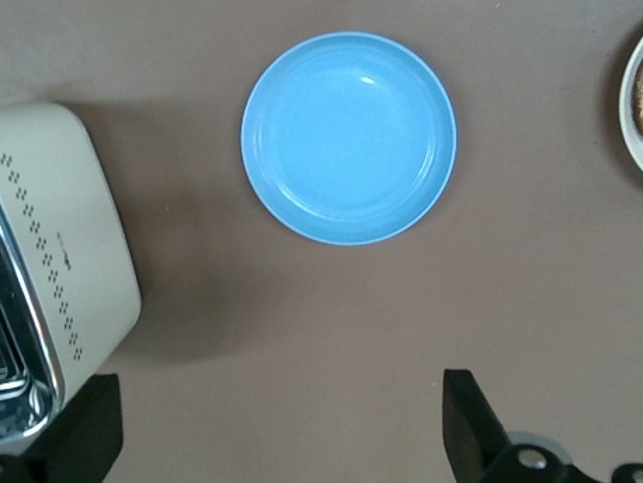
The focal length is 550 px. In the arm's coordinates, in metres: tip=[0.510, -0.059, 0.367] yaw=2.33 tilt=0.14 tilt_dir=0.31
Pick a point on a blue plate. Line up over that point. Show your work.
Blue plate: pixel (348, 136)
Going straight down, the gripper lands at: (332, 160)
Gap right in the image ≈ 0.016 m
Gap up in the image ≈ 0.023 m
Image right, in the arm's axes = (cos(yaw), sin(yaw)) = (cos(2.33), sin(2.33)) = (-0.688, 0.725)
Image up, in the arm's axes = (-sin(yaw), cos(yaw)) = (-0.725, -0.688)
Move = gap right × image right + gap up × image up = 0.016 × (-0.688, 0.725) + 0.023 × (-0.725, -0.688) = (-0.028, -0.004) m
Goal = tip + move = (0.510, -0.059) + (-0.028, -0.004) = (0.482, -0.063) m
Distance to move = √((-0.028)² + (-0.004)²) = 0.028 m
Lined up already (within 0.02 m)? 0.028 ≥ 0.02, so no
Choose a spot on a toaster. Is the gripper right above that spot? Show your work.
Toaster: pixel (21, 242)
Going straight down, the gripper lands at: (332, 160)
Gap right in the image ≈ -0.216 m
Gap up in the image ≈ -0.027 m
Image right, in the arm's axes = (cos(yaw), sin(yaw)) = (cos(2.33), sin(2.33)) = (-0.688, 0.725)
Image up, in the arm's axes = (-sin(yaw), cos(yaw)) = (-0.725, -0.688)
Move = gap right × image right + gap up × image up = -0.216 × (-0.688, 0.725) + (-0.027) × (-0.725, -0.688) = (0.168, -0.138) m
Goal = tip + move = (0.510, -0.059) + (0.168, -0.138) = (0.678, -0.197) m
Distance to move = √(0.168² + (-0.138)²) = 0.217 m
Lined up (within 0.02 m)? 0.217 ≥ 0.02, so no
